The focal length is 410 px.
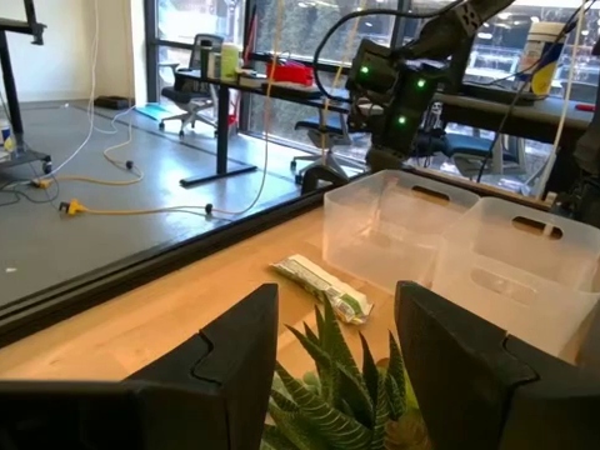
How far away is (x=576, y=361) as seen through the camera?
0.372 m

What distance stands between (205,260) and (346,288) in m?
0.166

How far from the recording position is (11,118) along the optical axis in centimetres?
273.5

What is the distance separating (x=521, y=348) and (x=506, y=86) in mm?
1232

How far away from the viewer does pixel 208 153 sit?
341.6cm

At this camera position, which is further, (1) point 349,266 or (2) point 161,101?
(2) point 161,101

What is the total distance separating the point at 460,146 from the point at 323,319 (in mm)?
2584

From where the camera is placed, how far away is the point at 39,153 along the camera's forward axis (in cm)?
266.3

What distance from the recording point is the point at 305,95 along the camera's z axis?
2.110 meters

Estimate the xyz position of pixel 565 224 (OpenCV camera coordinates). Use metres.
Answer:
(0.331, -0.001, 0.507)

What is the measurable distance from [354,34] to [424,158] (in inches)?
45.15

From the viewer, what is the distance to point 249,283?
433mm

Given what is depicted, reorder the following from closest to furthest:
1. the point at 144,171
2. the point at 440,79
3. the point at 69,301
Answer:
the point at 69,301, the point at 440,79, the point at 144,171

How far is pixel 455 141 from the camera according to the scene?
2527mm

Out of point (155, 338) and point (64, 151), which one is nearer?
point (155, 338)

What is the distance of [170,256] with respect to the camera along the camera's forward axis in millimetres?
439

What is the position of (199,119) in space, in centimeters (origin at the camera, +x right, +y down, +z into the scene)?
(-90.7, -94.9, 362.4)

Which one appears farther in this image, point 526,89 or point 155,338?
point 526,89

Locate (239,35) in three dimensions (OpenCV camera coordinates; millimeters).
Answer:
(-553, -1720, 3669)

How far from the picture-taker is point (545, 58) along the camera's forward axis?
116.3cm

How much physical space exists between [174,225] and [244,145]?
1.547 metres

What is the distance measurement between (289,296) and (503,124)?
2.692 ft

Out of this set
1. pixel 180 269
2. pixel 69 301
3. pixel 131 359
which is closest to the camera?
pixel 131 359
